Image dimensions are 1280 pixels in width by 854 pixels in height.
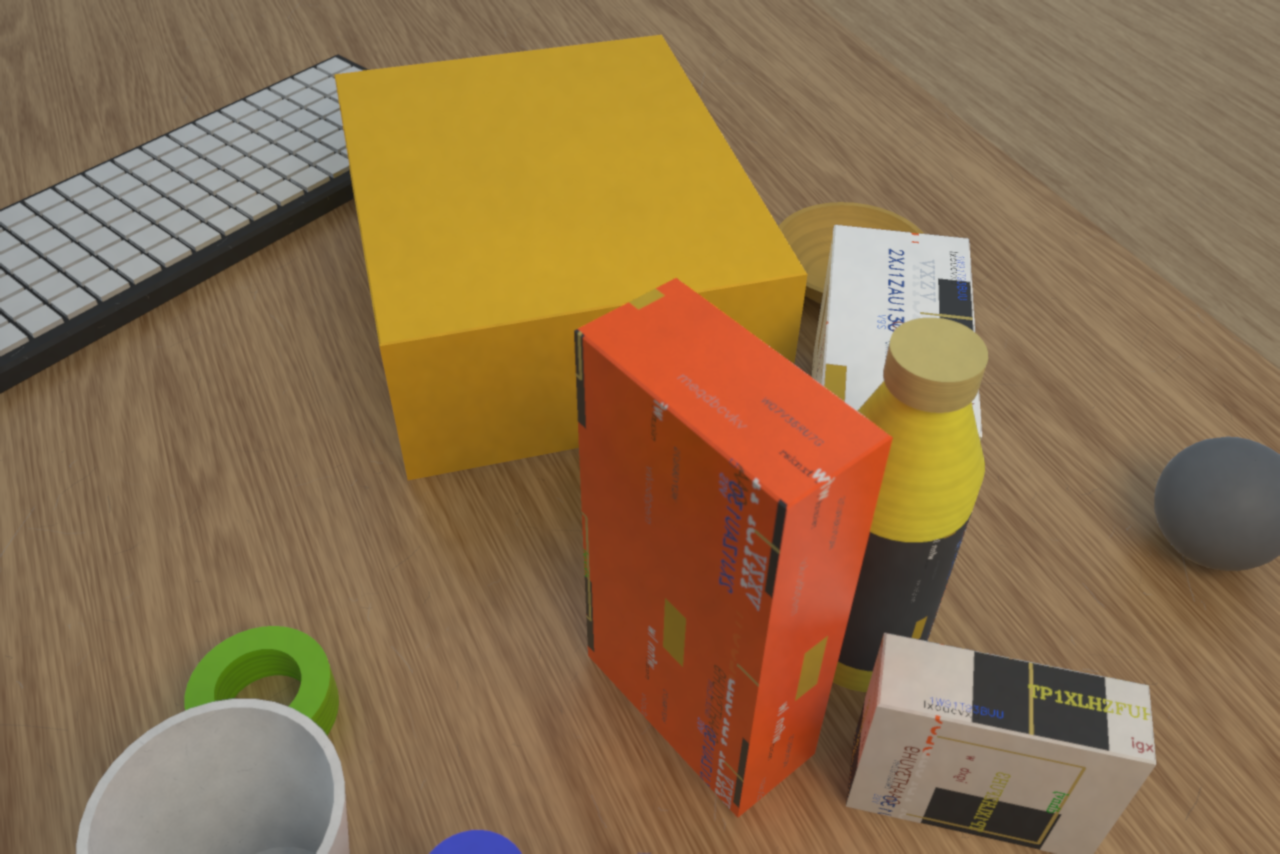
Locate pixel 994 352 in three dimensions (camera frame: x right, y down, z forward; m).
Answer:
(0.185, -0.039, 0.582)

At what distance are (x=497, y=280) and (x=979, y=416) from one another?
0.209 m

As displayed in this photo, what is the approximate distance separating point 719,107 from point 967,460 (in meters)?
0.456

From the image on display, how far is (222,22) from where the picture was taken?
832 millimetres

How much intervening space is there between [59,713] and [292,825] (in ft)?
0.389

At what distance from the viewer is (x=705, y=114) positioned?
0.584m

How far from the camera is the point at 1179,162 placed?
2001 millimetres

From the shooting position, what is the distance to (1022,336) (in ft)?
1.941

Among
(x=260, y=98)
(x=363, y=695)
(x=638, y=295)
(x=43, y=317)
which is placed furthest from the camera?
(x=260, y=98)

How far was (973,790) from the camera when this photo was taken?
14.92 inches

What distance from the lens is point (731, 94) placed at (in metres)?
0.765

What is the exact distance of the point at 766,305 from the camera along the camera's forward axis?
499mm

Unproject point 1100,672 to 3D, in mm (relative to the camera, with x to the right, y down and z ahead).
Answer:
(185, 98, 449)

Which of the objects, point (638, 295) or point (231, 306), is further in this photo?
point (231, 306)

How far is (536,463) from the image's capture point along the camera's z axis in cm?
52.5

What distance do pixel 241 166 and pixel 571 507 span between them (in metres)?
0.325

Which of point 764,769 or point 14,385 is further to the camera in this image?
point 14,385

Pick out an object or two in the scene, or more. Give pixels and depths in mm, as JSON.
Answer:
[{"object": "ball", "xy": [1222, 503], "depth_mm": 450}]
